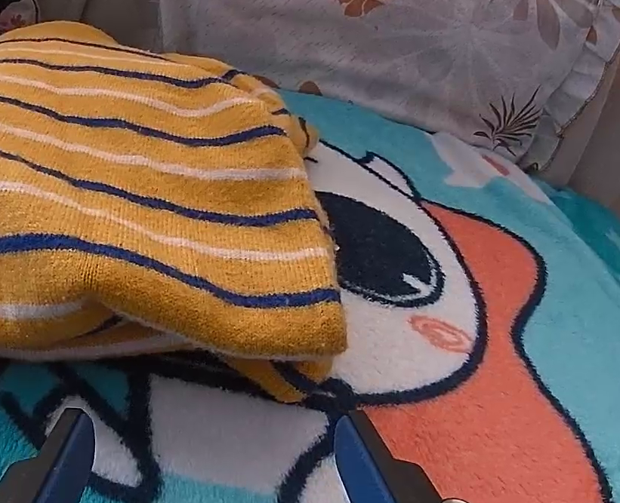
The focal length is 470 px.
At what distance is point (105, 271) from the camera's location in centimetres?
12.1

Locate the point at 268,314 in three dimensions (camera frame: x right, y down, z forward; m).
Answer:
(-0.013, 0.020, 0.143)

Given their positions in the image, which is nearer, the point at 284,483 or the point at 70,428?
the point at 70,428

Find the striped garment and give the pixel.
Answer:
(87, 221)

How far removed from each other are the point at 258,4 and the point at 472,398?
34.3 cm

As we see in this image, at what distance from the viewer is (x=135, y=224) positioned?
0.486ft

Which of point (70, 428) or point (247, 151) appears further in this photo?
point (247, 151)

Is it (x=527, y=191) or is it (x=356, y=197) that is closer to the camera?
(x=356, y=197)

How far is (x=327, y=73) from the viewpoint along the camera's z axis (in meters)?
0.41

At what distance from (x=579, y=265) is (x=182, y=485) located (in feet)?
1.15

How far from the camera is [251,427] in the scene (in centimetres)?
16.2

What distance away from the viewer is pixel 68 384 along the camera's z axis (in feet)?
0.48

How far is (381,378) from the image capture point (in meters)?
0.20

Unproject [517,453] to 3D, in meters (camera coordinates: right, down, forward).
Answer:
(0.105, 0.093, 0.193)

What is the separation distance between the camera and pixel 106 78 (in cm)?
19.9

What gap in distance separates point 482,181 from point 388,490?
36.4 centimetres

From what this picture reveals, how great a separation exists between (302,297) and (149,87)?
0.13m

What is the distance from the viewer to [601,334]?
0.953ft
